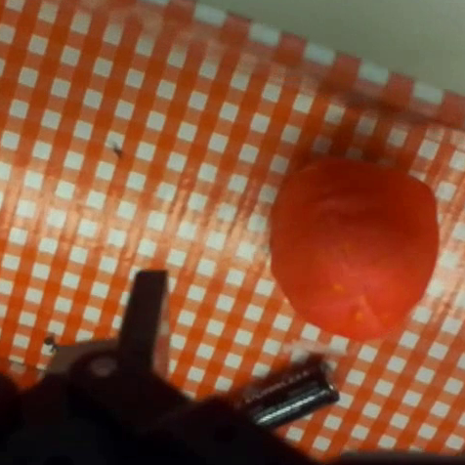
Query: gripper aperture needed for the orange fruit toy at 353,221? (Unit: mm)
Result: Approx. 48 mm.
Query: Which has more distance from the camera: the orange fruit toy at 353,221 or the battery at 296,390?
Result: The battery.
